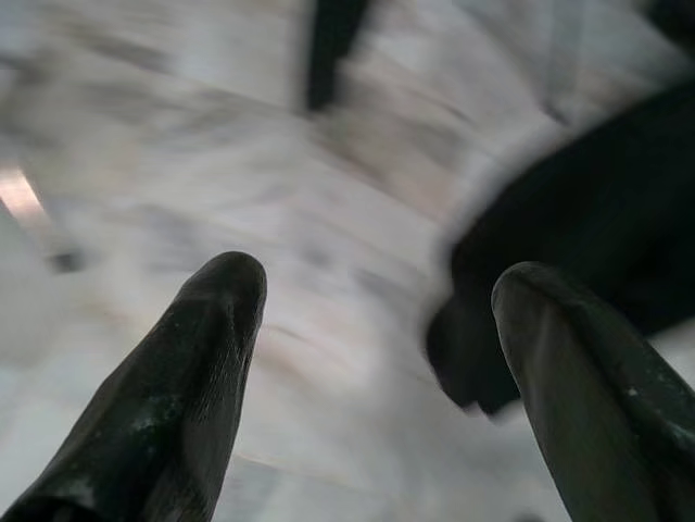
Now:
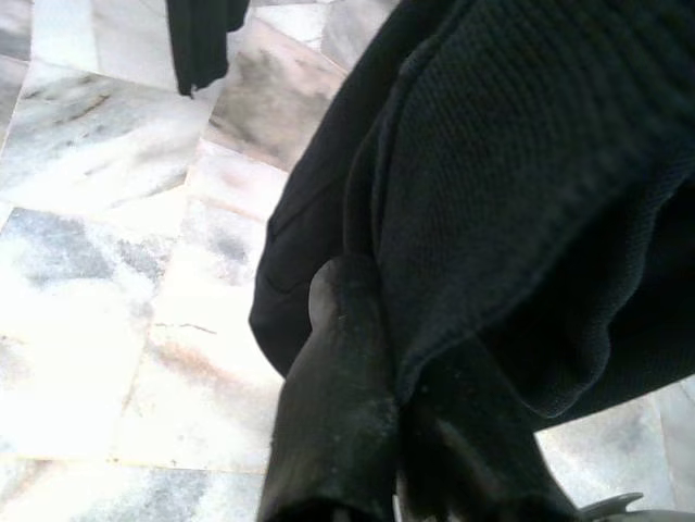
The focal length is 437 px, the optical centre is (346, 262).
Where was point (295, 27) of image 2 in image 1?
[404, 55]
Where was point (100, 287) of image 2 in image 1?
hidden
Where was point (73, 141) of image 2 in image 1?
[194, 148]
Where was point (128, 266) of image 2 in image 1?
hidden
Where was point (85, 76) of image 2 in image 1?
[210, 90]
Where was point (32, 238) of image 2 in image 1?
[151, 232]
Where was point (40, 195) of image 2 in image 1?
[162, 194]
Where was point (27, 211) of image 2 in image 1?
[150, 207]
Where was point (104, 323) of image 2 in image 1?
hidden
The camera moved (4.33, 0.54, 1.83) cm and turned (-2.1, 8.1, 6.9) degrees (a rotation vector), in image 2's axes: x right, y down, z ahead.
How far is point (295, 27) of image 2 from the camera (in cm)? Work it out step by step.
In image 1: (404, 55)
Lens distortion: small
With the camera's turn undone = (404, 55) rotated by (2.1, -8.1, -6.9) degrees = (316, 34)
Shift in x = 316 - 295 = 21 px
Pixels from centre = 316 - 346 = -30 px
Depth = (focal length · move right - pixels from centre · move ahead) / shift = (437 · 4.33 - (-30) · 1.83) / 21 = (1892.21 - (-54.9)) / 21 = 1947.11 / 21 = 92.7 cm
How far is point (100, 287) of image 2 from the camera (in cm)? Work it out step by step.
In image 1: hidden, so can't triangulate
Estimated depth ≈ 64.8 cm
